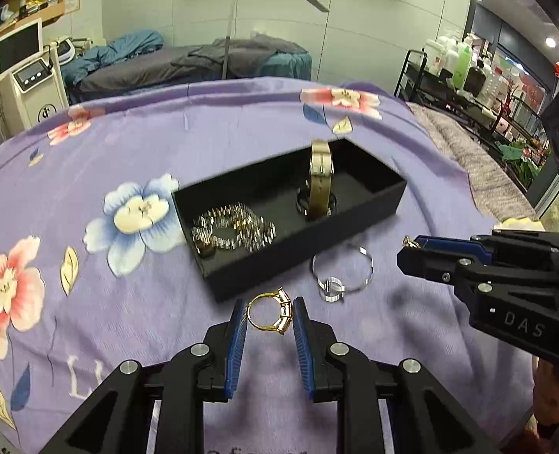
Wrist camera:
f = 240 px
Q: What depth would a depth sensor at the camera report for the purple floral cloth at (115, 324), in m?
A: 0.140
Q: What depth would a depth sensor at the camera report for the beige-strapped watch at (322, 184), in m?
A: 0.190
Q: What depth would a depth sensor at the camera report for the open black box at (290, 262), in m?
A: 0.177
Q: What depth would a depth sensor at the camera report for the surface at (120, 91), in m?
A: 0.898
Q: What depth would a depth sensor at the camera report for the surface at (271, 408), in m?
A: 0.116
Q: What depth would a depth sensor at the camera report for the surface at (391, 360), in m?
A: 0.134
